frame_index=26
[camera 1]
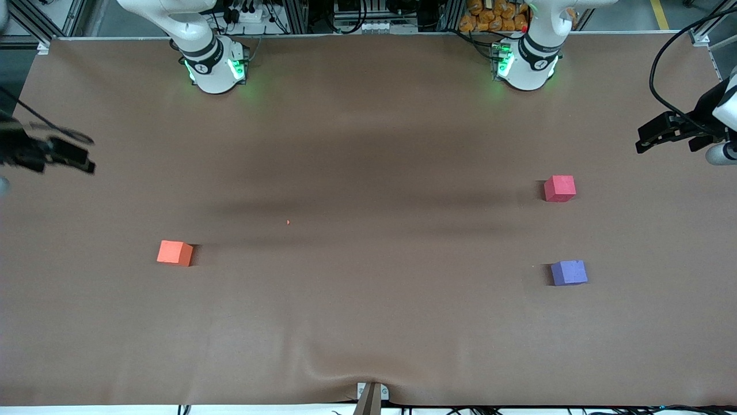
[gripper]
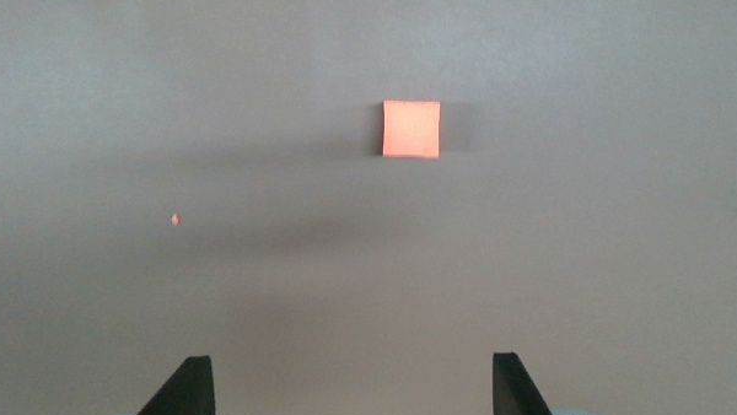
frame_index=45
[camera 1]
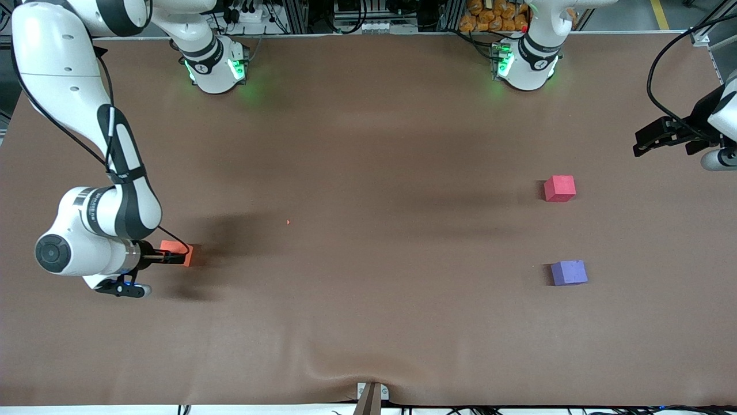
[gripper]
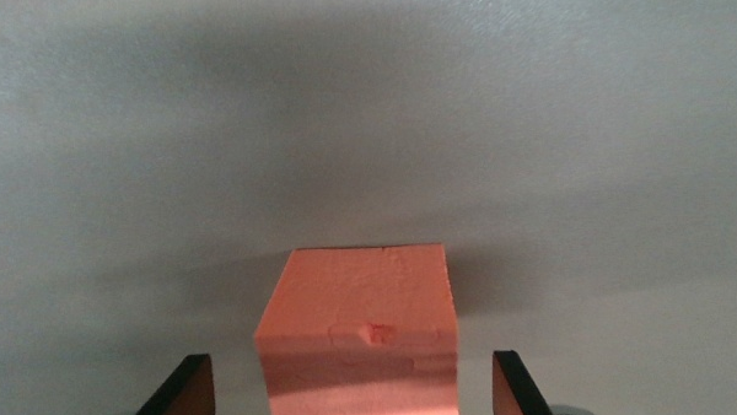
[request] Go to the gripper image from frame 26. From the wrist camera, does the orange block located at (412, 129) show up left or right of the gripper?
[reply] Right, no doubt.
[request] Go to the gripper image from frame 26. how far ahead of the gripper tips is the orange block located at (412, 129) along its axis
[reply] 37.8 centimeters more.
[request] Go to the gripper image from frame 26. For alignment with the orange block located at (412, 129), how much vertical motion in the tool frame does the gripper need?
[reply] Go 8.2 centimeters up.
